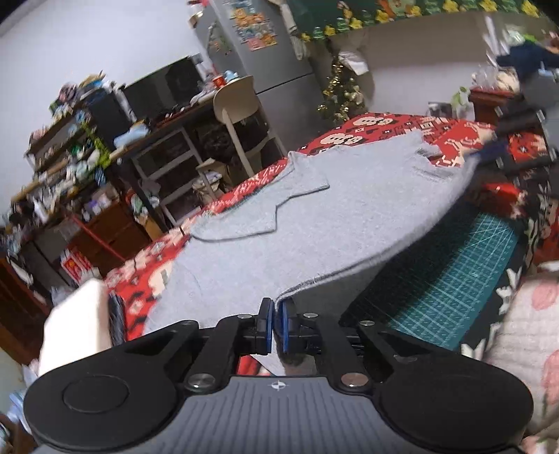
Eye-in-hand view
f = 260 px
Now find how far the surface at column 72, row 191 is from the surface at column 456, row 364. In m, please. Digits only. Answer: 1.89
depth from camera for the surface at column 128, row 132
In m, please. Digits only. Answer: 1.27
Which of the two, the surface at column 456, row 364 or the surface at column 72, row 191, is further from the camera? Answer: surface at column 72, row 191
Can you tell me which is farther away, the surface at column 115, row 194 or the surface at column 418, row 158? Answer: surface at column 115, row 194
